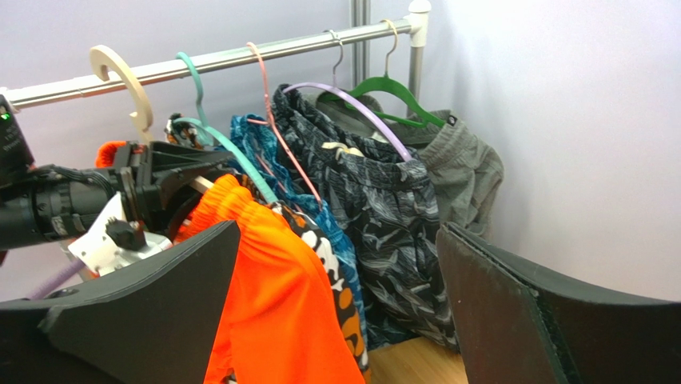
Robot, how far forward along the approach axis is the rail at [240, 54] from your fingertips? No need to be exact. 31 cm
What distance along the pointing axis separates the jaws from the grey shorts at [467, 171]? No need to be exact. 28 cm
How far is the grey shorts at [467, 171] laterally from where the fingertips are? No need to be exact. Right 20 cm
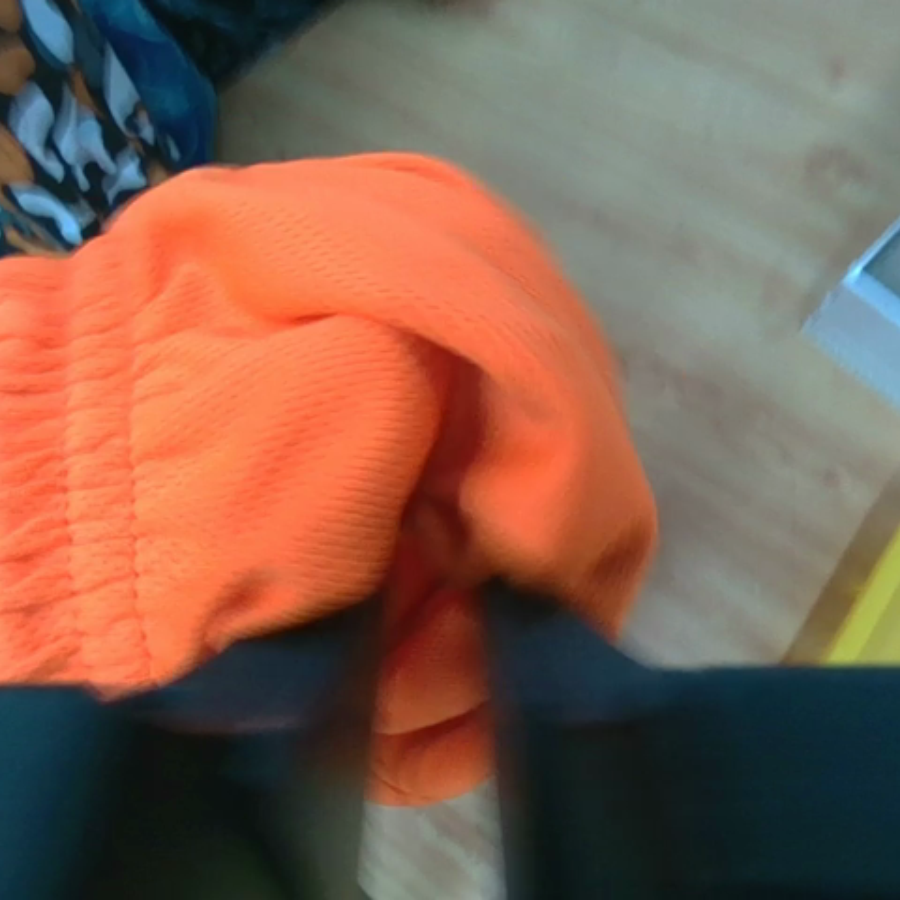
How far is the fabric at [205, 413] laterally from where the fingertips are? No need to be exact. Left 3 cm
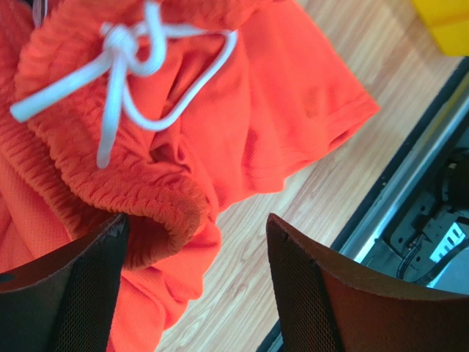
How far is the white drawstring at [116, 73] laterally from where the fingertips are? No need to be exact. Left 3 cm
